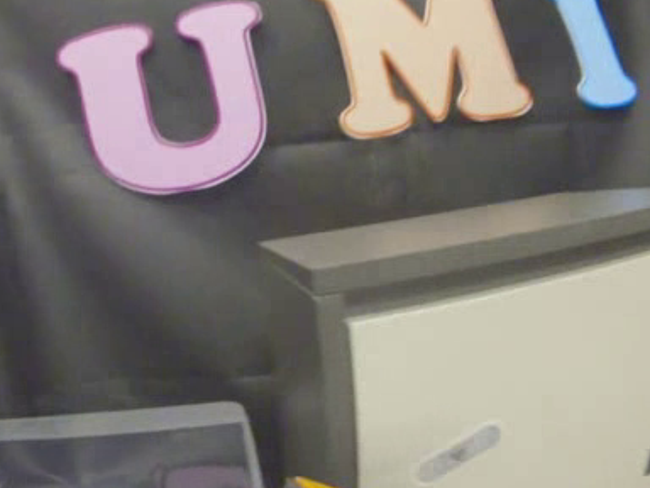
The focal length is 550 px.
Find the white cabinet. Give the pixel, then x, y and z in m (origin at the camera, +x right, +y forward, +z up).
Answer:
[542, 399], at (0.164, 0.366, -0.120)

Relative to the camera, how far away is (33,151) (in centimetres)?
55.9

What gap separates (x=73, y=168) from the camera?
0.57 m

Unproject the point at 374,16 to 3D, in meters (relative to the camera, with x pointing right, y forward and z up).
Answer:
(0.080, 0.631, 0.314)

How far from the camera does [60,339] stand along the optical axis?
582mm

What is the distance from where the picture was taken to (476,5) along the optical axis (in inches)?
26.12

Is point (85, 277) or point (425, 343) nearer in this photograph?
point (425, 343)

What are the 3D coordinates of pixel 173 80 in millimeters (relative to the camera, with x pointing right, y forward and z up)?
(-163, 594, 217)

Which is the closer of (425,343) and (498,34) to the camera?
(425,343)

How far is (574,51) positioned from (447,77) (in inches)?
9.14

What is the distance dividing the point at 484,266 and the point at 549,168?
412 mm

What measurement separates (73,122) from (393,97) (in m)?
0.38

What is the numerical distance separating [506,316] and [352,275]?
116mm

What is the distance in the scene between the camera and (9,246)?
56.2cm

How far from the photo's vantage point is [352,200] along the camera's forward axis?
0.64 m

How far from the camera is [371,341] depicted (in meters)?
0.34

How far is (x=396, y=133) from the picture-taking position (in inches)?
25.53
